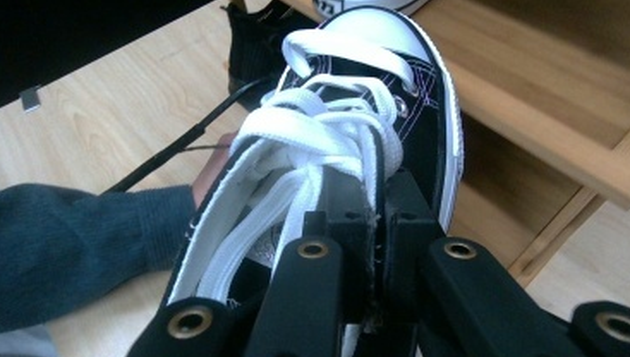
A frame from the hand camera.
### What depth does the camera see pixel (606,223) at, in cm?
around 35.1 cm

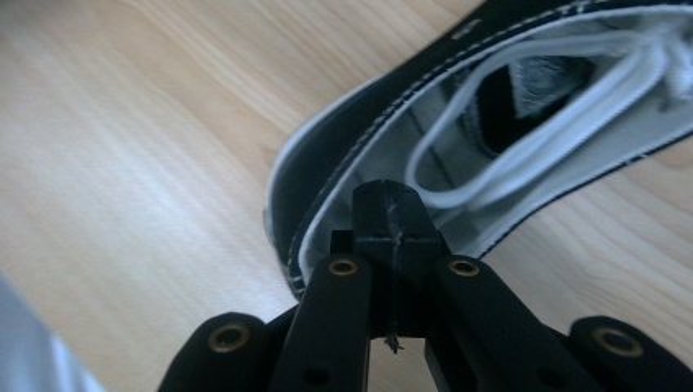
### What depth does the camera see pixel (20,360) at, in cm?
around 15.9 cm

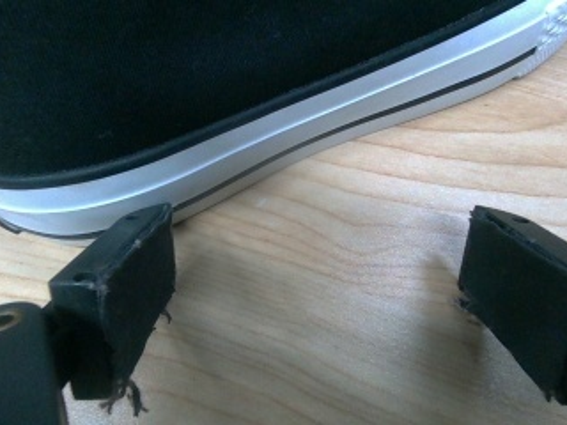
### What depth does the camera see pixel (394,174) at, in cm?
around 11.9 cm

